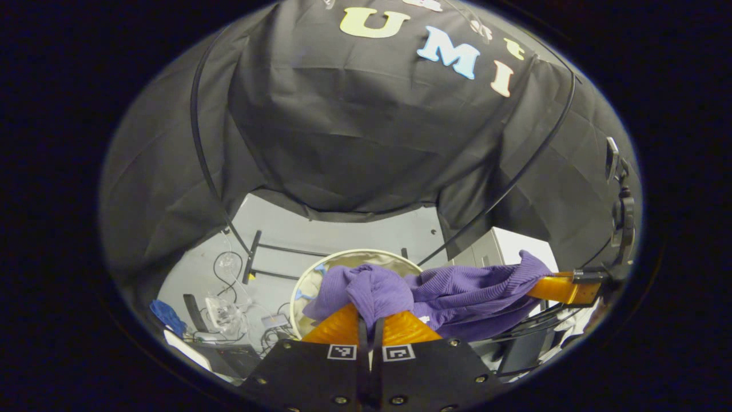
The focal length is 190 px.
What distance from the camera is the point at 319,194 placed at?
1034mm

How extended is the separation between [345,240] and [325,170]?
45.9 cm

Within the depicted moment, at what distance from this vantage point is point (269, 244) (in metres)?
0.913

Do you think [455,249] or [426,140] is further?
[455,249]

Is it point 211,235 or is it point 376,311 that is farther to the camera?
point 211,235

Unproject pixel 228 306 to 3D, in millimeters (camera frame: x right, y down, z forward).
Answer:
(-713, 569, 603)

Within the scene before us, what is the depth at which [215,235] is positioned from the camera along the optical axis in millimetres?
845

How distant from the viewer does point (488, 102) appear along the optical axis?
66.3cm

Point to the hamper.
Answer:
(320, 269)

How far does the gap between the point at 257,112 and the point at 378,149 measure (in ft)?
2.200

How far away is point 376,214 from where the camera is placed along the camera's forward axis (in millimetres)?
1187

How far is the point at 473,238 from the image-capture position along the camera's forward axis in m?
1.090

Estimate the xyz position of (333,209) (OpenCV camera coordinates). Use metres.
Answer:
(-0.206, 0.003, 1.135)

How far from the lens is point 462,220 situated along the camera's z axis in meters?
1.195

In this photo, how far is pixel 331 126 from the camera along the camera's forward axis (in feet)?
2.453

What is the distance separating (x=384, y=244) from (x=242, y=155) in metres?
1.038

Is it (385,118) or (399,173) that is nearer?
(385,118)

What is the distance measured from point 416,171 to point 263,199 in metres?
0.963
